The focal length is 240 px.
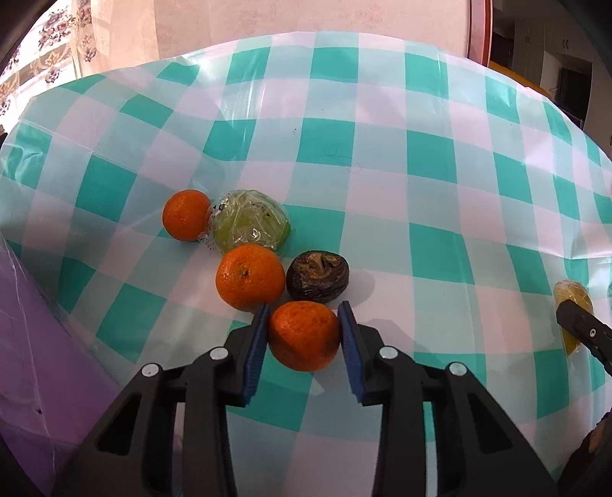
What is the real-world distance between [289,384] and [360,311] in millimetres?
64

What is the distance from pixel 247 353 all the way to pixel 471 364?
0.138m

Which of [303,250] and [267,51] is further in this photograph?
[267,51]

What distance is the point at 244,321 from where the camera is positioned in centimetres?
14.3

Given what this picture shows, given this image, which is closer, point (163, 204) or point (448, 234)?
point (448, 234)

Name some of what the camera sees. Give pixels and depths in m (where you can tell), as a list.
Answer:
- purple bag (38, 363)
- dark brown wrinkled fruit (317, 281): 0.138 m

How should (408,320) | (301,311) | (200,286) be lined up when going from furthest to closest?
1. (200,286)
2. (408,320)
3. (301,311)

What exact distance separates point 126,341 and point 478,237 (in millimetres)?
314

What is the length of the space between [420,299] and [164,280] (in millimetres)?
194

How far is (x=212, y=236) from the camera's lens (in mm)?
171

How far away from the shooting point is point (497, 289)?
0.145 meters

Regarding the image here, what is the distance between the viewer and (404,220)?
19.6 centimetres

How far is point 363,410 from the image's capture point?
0.341 feet

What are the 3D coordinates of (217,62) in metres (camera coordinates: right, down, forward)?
(-0.125, -0.269, 0.237)

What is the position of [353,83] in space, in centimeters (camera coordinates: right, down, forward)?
(5.6, -19.7, 22.1)

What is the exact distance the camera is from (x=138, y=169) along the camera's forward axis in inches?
7.18

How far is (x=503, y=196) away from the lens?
0.187 meters

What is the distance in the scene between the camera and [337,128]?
0.752 ft
